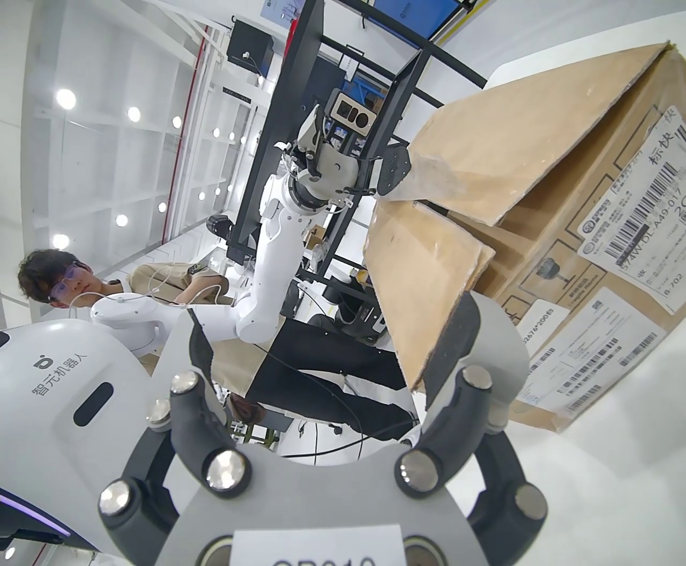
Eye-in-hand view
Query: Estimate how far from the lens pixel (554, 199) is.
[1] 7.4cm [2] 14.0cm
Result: [2]
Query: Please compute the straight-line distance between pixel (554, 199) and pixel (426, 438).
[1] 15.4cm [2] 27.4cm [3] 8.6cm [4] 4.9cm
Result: [1]
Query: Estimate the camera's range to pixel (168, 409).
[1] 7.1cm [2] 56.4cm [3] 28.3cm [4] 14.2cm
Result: [1]
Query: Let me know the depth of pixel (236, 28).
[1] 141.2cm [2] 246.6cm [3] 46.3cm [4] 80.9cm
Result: [2]
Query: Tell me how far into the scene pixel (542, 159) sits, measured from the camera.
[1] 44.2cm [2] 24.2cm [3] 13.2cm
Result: [3]
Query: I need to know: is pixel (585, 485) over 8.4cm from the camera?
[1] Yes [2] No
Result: [1]
